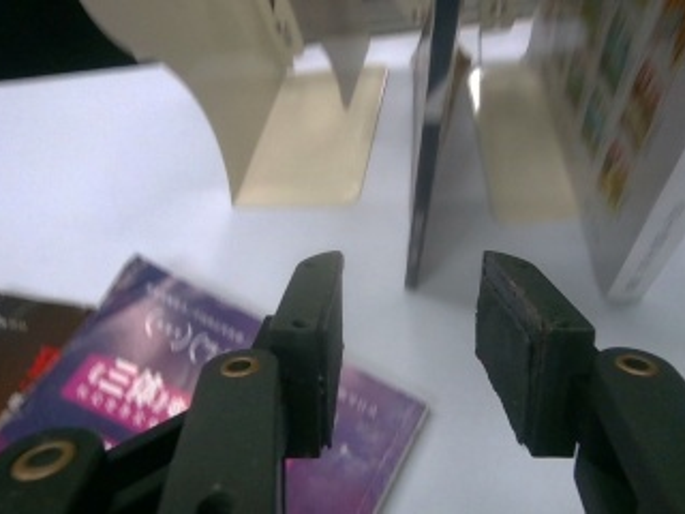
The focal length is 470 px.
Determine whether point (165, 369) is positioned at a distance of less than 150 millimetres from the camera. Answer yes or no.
no
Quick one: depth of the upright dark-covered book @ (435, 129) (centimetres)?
15.5 centimetres
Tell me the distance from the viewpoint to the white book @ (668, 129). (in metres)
0.143 metres
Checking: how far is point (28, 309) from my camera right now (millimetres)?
299 millimetres
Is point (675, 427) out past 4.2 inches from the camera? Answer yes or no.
no
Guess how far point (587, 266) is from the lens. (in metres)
0.223 metres
